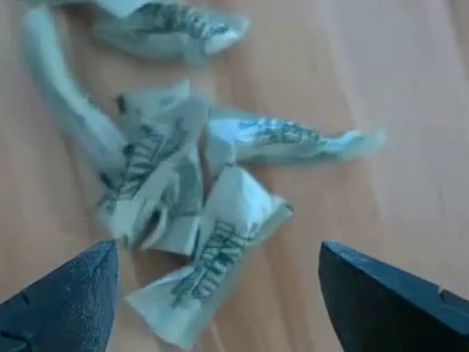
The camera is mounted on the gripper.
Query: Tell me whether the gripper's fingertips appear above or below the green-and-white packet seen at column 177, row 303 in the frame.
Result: above
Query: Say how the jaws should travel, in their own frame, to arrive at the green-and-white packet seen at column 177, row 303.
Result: 12 millimeters to the left, then 26 millimeters down, then 14 millimeters forward
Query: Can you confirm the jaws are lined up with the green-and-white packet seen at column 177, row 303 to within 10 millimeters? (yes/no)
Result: no
